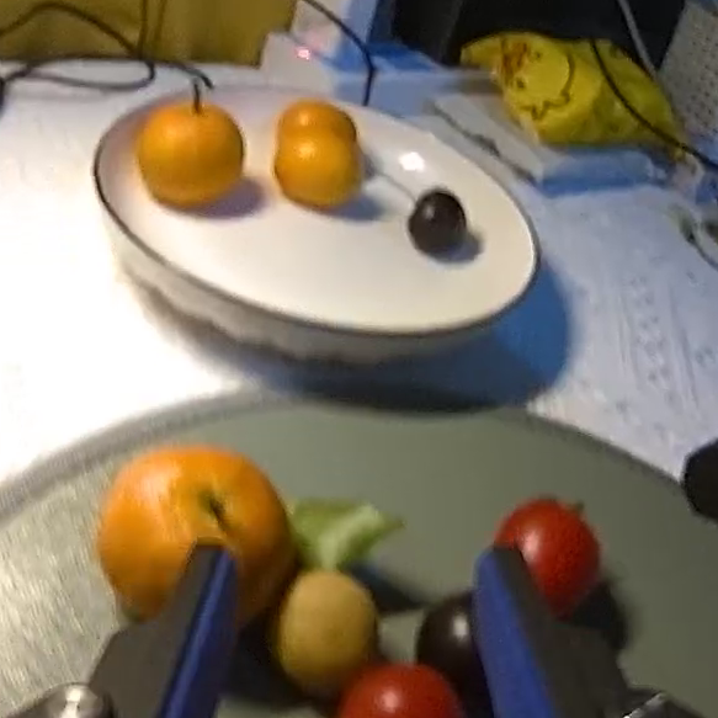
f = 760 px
how wide would u say the small brown-green round fruit near (x=325, y=627) is
No need to be exact.
Width-wise, the small brown-green round fruit near (x=325, y=627) comes in at 3 cm.
Where along the depth axis is the small brown-green round fruit near (x=325, y=627), counting from the camera? No need to be exact.
In camera coordinates, the small brown-green round fruit near (x=325, y=627) has a depth of 16 cm.
Tell me the distance from the viewpoint to the white plate near (x=283, y=276). No need to be exact.
The distance between the camera and the white plate near (x=283, y=276) comes out to 28 cm.
